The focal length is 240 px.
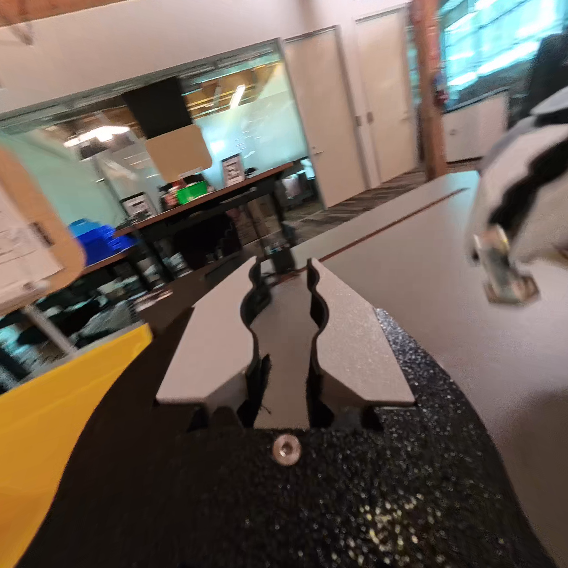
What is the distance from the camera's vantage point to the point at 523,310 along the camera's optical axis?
21.7 cm

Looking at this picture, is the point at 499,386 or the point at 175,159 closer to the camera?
the point at 499,386

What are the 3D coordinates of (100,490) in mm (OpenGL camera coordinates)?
(-36, -41, -47)

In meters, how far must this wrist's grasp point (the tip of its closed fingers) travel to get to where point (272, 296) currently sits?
0.276

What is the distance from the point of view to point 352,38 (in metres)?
3.587

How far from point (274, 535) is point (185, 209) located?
1646mm

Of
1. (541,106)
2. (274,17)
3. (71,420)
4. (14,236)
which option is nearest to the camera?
(541,106)

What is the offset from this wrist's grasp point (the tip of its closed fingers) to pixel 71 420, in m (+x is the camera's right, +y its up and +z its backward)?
(-0.190, -0.137, -0.060)

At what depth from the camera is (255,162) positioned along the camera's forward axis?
367.2 centimetres

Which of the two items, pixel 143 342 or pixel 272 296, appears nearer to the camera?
pixel 143 342

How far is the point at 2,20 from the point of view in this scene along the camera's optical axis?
2.386 meters

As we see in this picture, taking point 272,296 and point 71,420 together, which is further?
point 272,296

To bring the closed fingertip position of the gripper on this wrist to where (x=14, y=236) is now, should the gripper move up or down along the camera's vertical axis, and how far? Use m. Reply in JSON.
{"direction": "up", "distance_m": 0.052}

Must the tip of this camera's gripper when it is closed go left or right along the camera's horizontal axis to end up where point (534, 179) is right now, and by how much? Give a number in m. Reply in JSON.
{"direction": "right", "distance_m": 0.113}

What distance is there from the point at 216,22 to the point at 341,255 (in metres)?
4.214

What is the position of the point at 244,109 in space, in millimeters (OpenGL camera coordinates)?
(-575, 2528, -3443)

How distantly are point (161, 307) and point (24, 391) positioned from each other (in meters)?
0.320

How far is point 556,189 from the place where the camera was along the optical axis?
89mm

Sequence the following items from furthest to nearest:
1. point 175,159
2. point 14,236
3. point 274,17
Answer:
1. point 274,17
2. point 175,159
3. point 14,236

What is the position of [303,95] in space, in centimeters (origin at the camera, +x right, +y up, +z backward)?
(30.4, 287.3, -362.5)

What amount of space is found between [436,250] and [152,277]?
4.043 meters

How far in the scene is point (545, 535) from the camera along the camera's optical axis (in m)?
0.108

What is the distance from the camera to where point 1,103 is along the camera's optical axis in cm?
255.5

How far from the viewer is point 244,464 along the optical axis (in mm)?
47

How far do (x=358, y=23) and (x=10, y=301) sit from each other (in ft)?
17.449

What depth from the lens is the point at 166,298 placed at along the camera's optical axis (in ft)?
1.692

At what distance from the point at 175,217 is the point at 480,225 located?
1.695m
